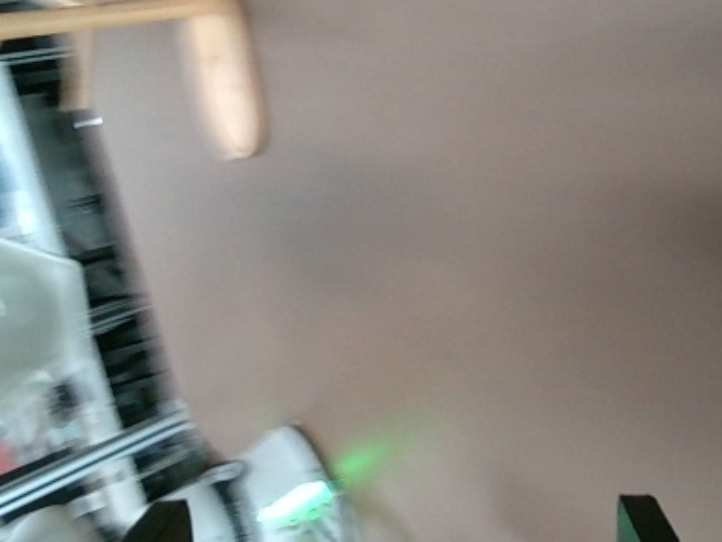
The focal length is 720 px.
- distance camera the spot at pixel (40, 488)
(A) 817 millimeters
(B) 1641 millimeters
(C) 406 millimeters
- B
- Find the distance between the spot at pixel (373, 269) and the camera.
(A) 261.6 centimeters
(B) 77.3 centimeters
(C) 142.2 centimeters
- B
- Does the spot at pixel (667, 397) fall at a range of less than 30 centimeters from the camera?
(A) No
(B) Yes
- A
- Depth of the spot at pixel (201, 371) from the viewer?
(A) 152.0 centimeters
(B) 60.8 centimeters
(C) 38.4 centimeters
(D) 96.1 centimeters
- A
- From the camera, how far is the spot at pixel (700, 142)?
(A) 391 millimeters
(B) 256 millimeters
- A
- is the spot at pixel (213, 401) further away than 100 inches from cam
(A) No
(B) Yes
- A
